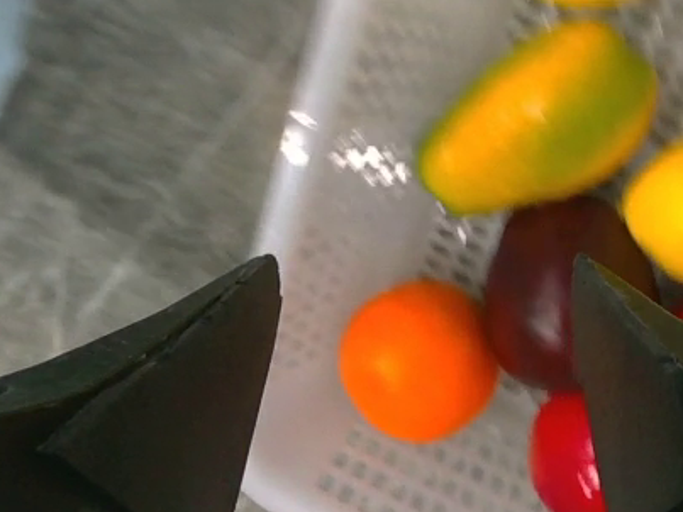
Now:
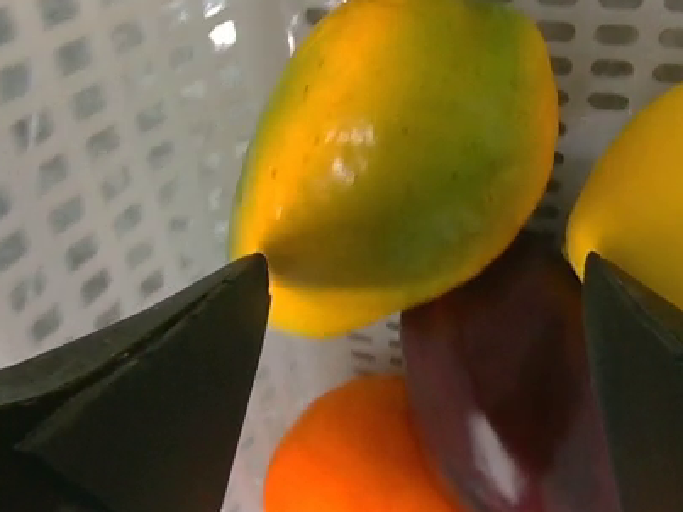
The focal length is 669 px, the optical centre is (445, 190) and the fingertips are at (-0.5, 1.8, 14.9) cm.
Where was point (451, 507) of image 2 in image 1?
[495, 355]
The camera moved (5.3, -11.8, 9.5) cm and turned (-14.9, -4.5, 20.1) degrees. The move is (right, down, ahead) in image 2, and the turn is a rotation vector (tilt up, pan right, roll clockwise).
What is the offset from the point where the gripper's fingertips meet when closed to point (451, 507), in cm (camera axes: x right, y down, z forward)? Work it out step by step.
Match in image 1: (495, 355)
Lens distortion: small
With the camera's turn undone = (495, 355) rotated by (14.9, 4.5, -20.1) degrees = (569, 146)
Disparity in y = 146 − 507 = -361 px
Pixels from centre = 146 − 190 = -44 px
Depth = (focal length × move down − pixels from centre × move ahead) ÷ disparity = (669 × (-11.8) − (-44) × 9.5) ÷ (-361) = (-7894.2 − (-418)) ÷ (-361) = -7476.2 ÷ (-361) = 20.7 cm
Right of the camera = (x − centre x) × depth ÷ focal length = (451 − 445) × 20.7 ÷ 669 = 0.2 cm
Down from the camera = (y − centre y) × depth ÷ focal length = (507 − 190) × 20.7 ÷ 669 = 9.8 cm
From the fingertips = (right, down, depth) − fingertips = (0.2, 9.8, 20.7) − (-0.5, 1.8, 14.9) = (0.7, 8.0, 5.8) cm
Between the fingers? no
